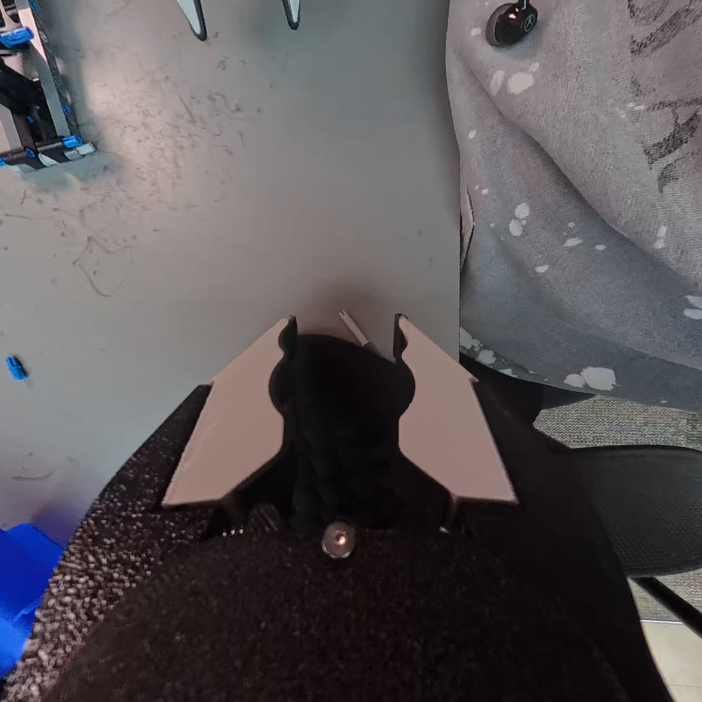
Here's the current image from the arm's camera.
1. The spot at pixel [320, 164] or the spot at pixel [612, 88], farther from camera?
The spot at pixel [320, 164] is the more distant one.
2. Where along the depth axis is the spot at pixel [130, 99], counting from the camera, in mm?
Roughly 186 millimetres.
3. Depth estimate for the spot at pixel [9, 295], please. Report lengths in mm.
The depth is 192 millimetres.
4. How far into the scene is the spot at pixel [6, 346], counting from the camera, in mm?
That's 192 millimetres.
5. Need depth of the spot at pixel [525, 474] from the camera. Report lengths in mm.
The spot at pixel [525, 474] sits about 67 millimetres away.
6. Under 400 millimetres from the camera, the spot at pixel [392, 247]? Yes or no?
Yes.
